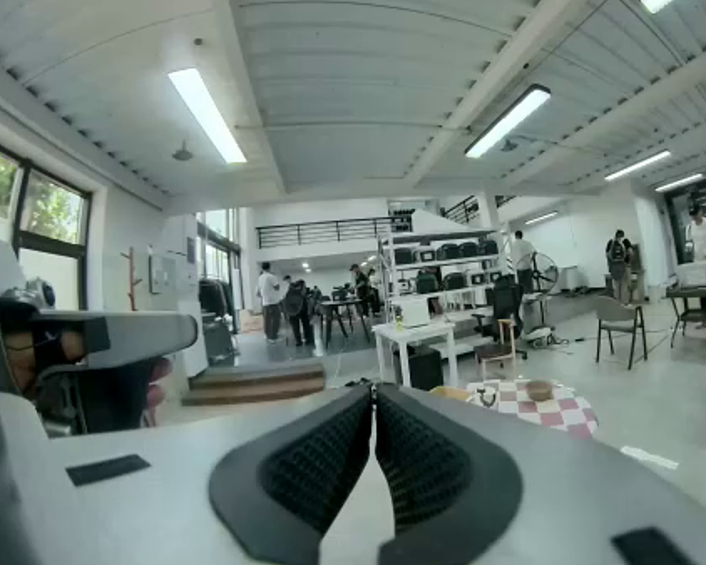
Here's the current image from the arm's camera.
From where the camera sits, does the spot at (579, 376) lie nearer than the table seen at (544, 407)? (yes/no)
no

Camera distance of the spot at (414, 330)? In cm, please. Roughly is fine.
about 233 centimeters

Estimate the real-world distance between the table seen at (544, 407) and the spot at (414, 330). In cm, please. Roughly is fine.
about 162 centimeters

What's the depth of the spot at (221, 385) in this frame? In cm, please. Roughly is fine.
about 307 centimeters

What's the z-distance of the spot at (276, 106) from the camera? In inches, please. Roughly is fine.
about 76 inches

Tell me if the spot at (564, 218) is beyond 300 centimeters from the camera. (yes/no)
yes

